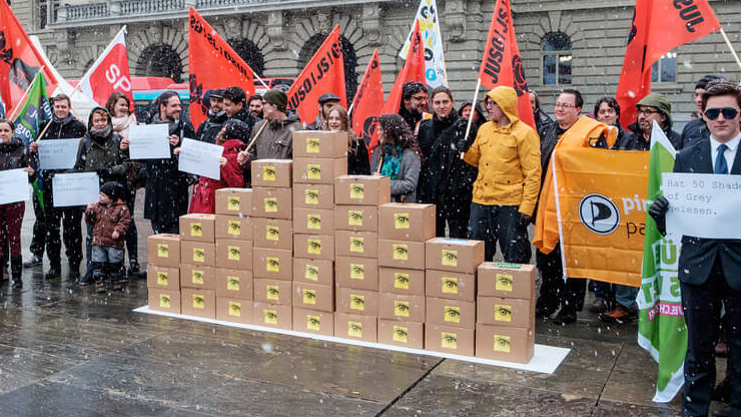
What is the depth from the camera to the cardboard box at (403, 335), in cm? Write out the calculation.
Opposite edges: (377, 331), (423, 336)
Actual size across the view ≈ 36.7 cm
Size in the image = √((423 − 377)² + (336 − 331)²) = 46 px
Focal length ≈ 750 px
Depth = focal length × actual size ÷ size in the image = 750 × 36.7 ÷ 46 = 598.4 cm
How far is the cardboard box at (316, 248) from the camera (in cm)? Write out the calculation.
Opposite edges: (293, 246), (334, 246)
Actual size across the view ≈ 34.6 cm
Size in the image = 334 − 293 = 41 px
Depth = focal length × actual size ÷ size in the image = 750 × 34.6 ÷ 41 = 632.9 cm
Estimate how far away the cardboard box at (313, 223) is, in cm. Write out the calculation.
Opposite edges: (292, 220), (334, 221)
Actual size across the view ≈ 35.1 cm
Size in the image = √((334 − 292)² + (221 − 220)²) = 42 px
Depth = focal length × actual size ÷ size in the image = 750 × 35.1 ÷ 42 = 626.8 cm
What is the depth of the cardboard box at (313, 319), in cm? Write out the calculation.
Opposite edges: (292, 318), (334, 324)
Actual size across the view ≈ 35.4 cm
Size in the image = √((334 − 292)² + (324 − 318)²) = 42 px
Depth = focal length × actual size ÷ size in the image = 750 × 35.4 ÷ 42 = 632.1 cm
